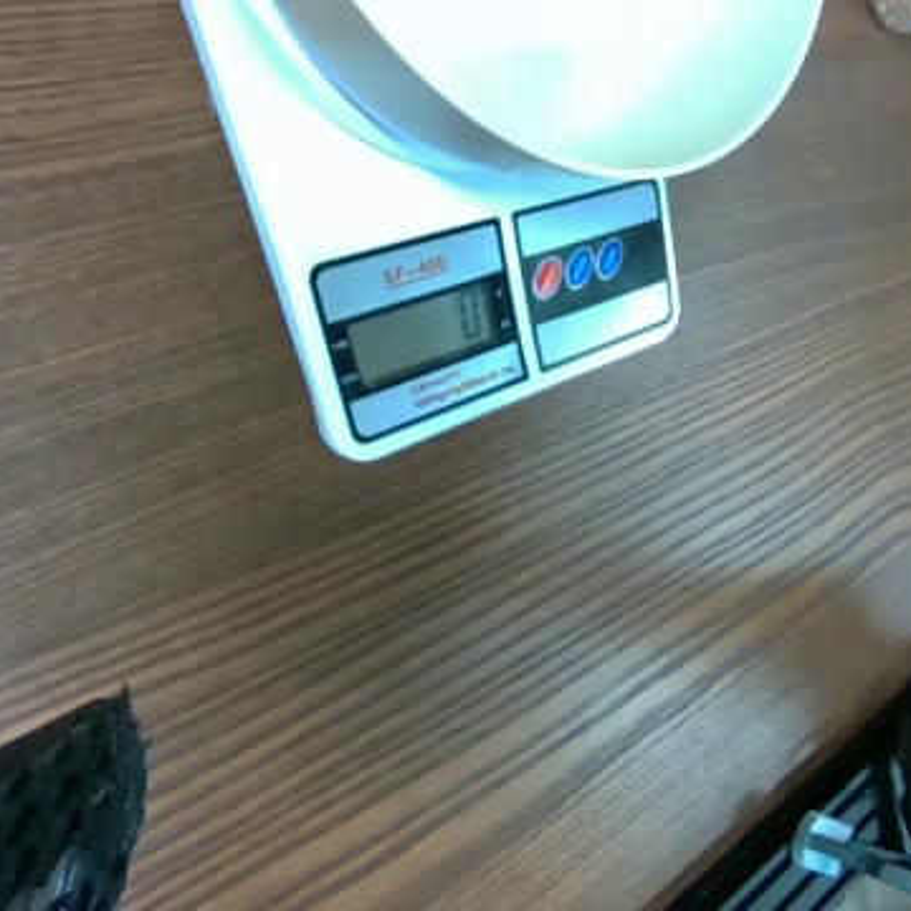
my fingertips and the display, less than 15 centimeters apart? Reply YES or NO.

NO

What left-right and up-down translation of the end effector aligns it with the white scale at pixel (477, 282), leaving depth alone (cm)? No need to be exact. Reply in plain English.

2 centimeters to the left and 1 centimeter up to line up with the white scale.

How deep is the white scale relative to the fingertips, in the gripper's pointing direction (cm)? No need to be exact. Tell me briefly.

Around 19 centimeters forward.

